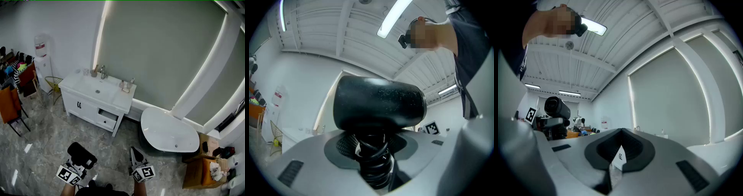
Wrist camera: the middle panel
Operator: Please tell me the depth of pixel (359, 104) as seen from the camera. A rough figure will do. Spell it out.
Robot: Seven centimetres.
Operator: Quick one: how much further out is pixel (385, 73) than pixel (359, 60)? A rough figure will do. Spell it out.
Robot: Thirty-two centimetres.
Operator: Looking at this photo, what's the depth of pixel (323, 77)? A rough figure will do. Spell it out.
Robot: One hundred twenty-one centimetres.
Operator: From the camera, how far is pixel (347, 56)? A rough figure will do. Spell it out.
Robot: One hundred fifty-three centimetres.
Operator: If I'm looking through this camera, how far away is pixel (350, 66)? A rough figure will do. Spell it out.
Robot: One hundred sixty-nine centimetres.
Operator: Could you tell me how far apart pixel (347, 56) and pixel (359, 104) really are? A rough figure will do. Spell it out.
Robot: Two hundred ten centimetres.
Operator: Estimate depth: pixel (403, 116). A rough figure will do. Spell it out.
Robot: Seven centimetres.
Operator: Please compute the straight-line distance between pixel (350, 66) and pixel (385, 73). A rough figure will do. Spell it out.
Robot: One hundred twenty-five centimetres.
